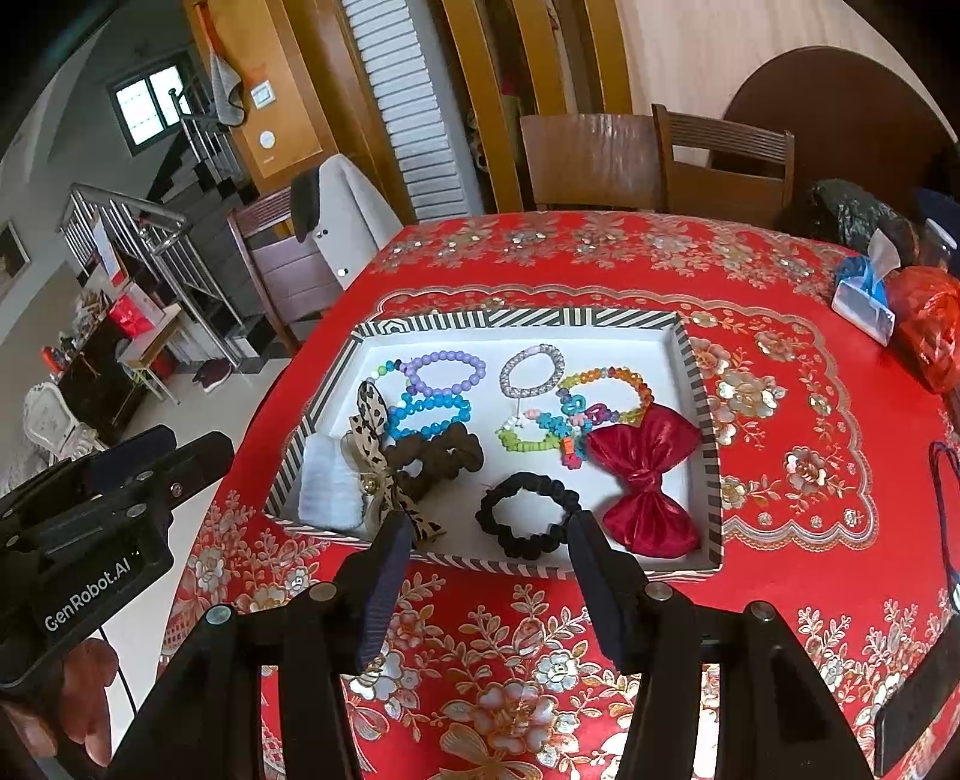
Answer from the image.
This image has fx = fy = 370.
The black scrunchie at (528,548) measures 6 centimetres across.
Measured from the camera, the farther of the tray and the red bow is the tray.
Of the black scrunchie at (528,548) and the brown scrunchie at (451,450), the one farther from the camera is the brown scrunchie.
